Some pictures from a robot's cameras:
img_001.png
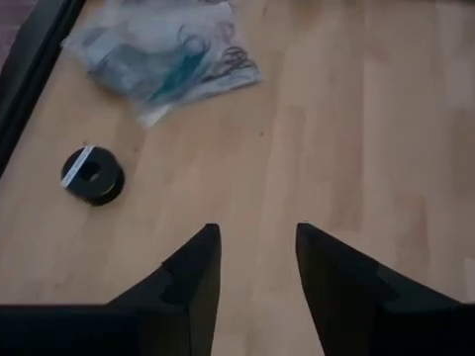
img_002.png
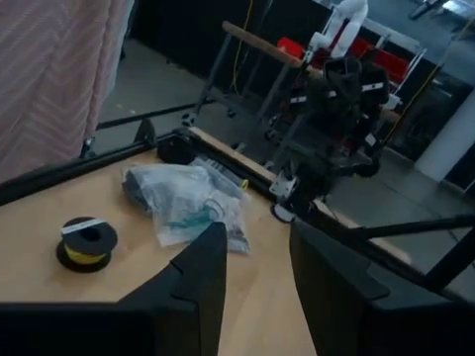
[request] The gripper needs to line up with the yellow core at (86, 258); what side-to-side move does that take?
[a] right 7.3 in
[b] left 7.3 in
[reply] b
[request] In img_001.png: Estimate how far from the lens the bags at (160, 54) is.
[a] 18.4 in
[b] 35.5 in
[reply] a
